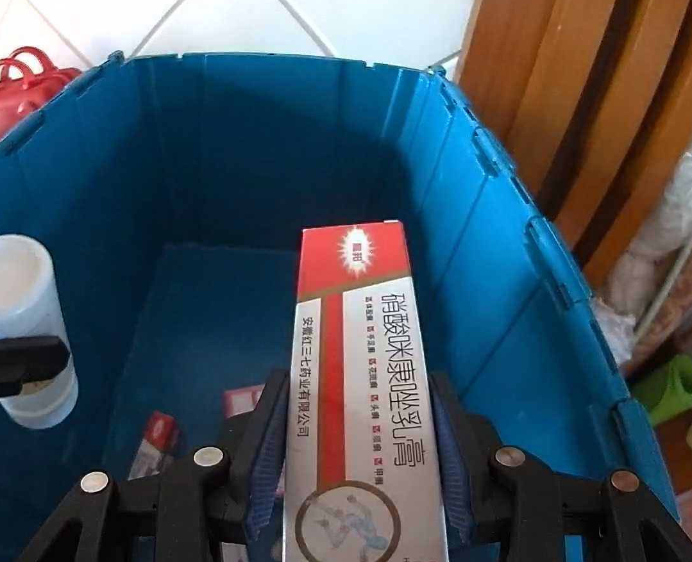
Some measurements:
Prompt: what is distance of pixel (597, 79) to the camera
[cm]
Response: about 50.3 centimeters

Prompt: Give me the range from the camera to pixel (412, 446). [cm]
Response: about 10.0 centimeters

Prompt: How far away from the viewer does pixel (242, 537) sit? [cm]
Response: about 6.6 centimeters

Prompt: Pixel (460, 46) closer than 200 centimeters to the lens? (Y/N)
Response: Y

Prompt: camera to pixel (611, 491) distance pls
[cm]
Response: about 6.1 centimeters

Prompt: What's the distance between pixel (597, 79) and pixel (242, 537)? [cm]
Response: about 73.8 centimeters

